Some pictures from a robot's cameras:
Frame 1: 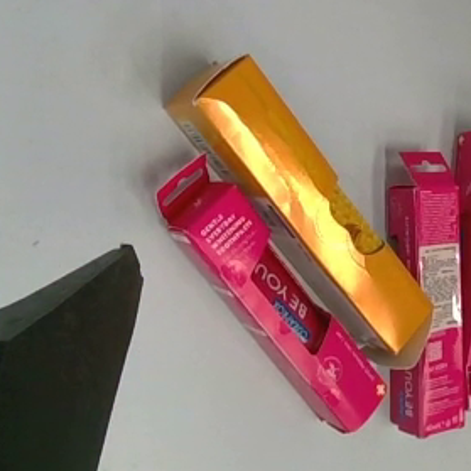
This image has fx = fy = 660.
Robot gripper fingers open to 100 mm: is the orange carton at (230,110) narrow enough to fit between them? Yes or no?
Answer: yes
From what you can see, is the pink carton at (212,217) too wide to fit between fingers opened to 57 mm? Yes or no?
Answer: no
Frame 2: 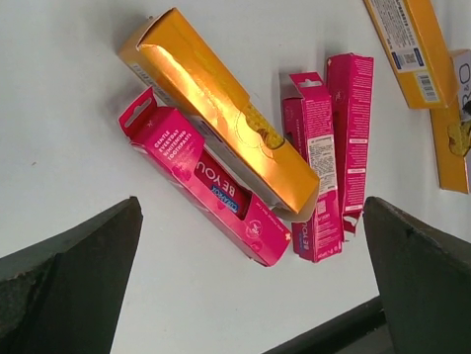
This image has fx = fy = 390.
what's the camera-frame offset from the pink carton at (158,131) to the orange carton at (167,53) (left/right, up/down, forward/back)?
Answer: 10 mm right, 48 mm up, 18 mm back
